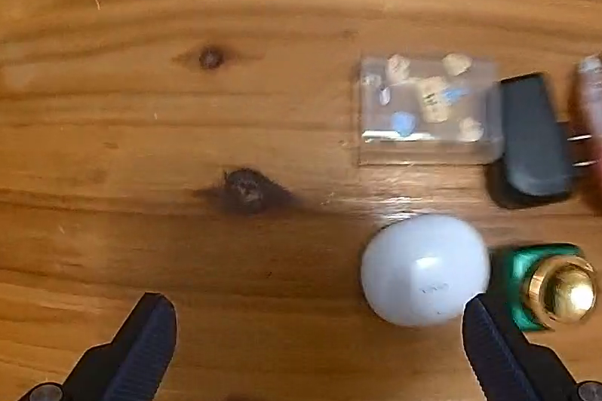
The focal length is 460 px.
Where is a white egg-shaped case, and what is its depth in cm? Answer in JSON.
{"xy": [424, 270], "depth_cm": 17.9}
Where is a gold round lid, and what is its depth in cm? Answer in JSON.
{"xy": [568, 293], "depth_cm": 15.0}
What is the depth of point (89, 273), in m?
0.207
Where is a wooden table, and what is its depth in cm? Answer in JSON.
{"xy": [162, 96], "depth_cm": 21.6}
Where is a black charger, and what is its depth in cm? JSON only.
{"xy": [532, 143], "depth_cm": 18.3}
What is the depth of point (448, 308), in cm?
17.8
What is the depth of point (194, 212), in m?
0.209
